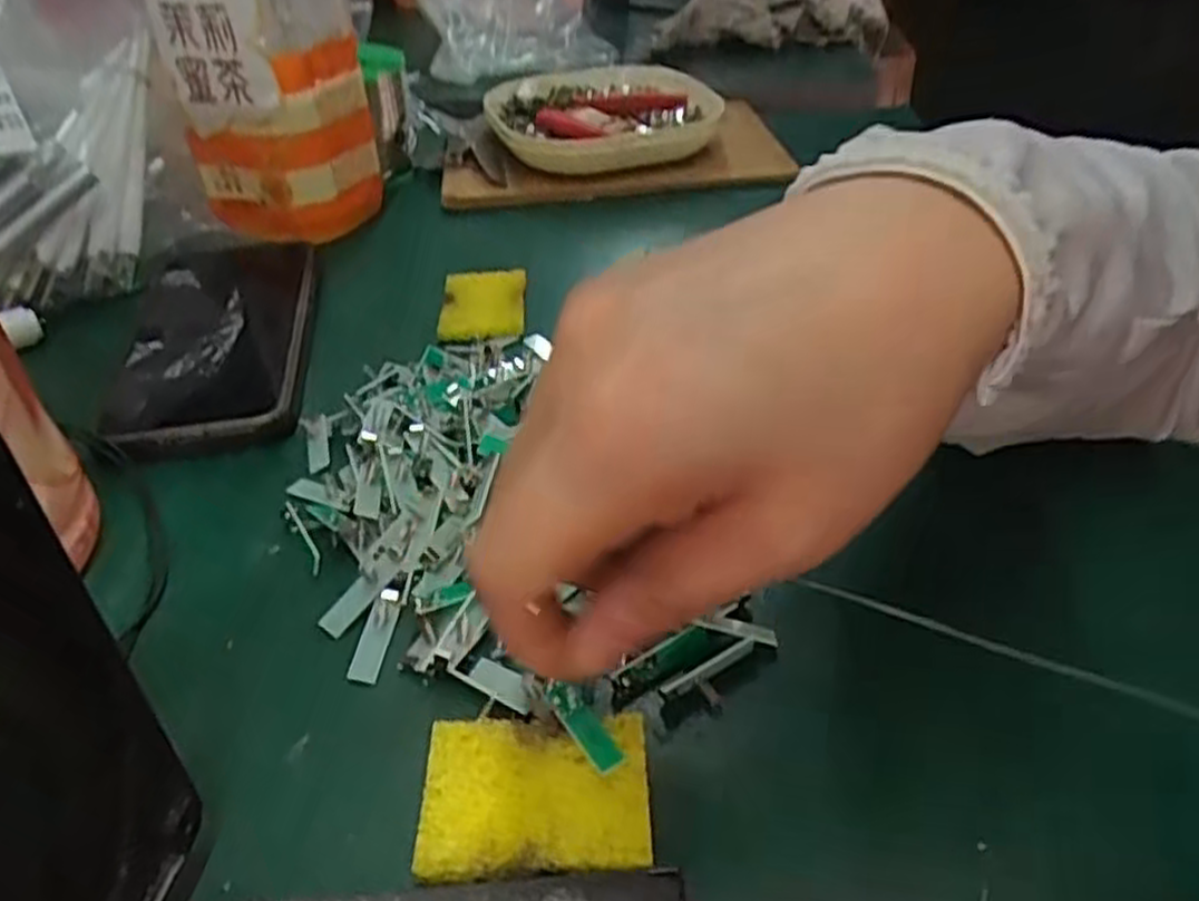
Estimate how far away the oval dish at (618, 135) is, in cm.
56.9
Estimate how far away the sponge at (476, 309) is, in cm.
41.7
